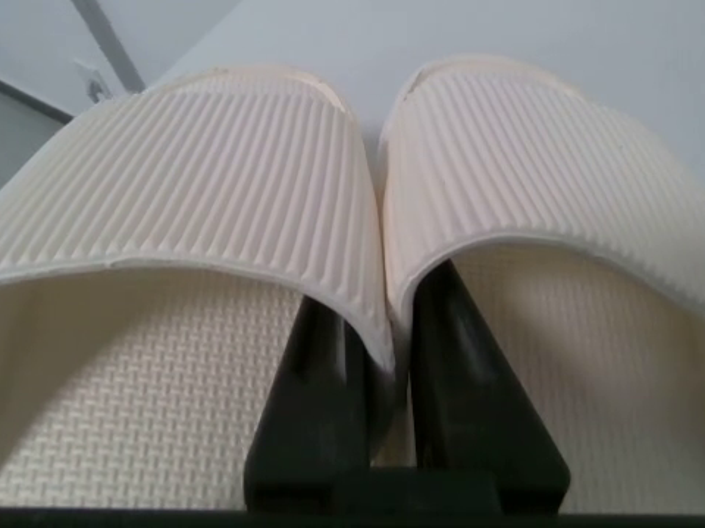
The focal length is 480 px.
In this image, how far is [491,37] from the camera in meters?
0.302

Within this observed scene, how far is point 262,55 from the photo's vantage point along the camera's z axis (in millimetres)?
314

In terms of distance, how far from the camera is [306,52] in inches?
12.09

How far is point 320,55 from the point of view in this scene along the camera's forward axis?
303 millimetres

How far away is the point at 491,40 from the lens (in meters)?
0.300
